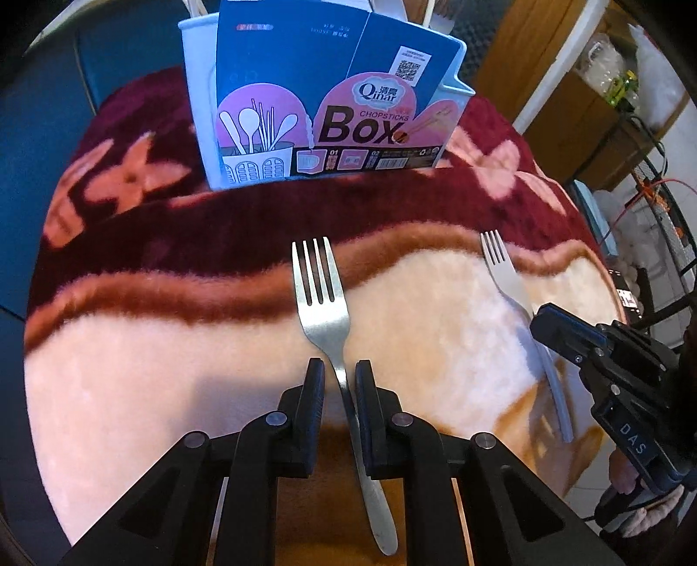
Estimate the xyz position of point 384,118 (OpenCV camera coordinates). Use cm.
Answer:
(2.5, -10.6, 13.2)

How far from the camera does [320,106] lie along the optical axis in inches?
4.53

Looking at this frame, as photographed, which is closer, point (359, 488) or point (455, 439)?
point (455, 439)

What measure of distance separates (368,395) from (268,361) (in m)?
0.052

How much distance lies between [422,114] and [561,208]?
0.717ft

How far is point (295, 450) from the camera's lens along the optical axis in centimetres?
7.0

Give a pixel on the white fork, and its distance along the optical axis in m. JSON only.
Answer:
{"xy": [513, 296], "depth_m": 0.155}

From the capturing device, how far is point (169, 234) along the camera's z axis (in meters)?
0.131

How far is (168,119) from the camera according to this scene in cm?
17.2

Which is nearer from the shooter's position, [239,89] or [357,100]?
[239,89]

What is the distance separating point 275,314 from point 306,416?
58 mm

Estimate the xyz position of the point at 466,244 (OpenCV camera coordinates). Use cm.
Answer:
(8.3, -3.6, 16.4)

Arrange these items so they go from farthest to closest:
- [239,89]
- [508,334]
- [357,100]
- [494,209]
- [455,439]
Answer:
[494,209]
[508,334]
[357,100]
[239,89]
[455,439]

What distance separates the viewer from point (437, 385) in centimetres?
12.7

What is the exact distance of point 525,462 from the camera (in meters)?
0.114

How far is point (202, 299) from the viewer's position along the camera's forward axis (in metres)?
0.121

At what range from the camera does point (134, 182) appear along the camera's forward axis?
0.152 m

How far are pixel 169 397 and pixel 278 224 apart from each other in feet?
0.357

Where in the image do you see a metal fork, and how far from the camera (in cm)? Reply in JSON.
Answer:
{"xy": [324, 305], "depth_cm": 13.2}
